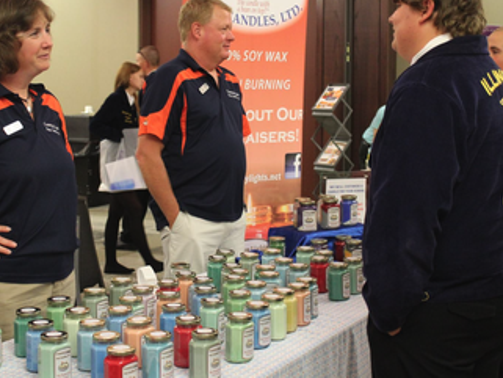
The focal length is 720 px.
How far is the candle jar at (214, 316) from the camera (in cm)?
167.5
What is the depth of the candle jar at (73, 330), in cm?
163.5
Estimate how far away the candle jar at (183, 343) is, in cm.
156.4
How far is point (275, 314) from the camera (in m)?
1.791
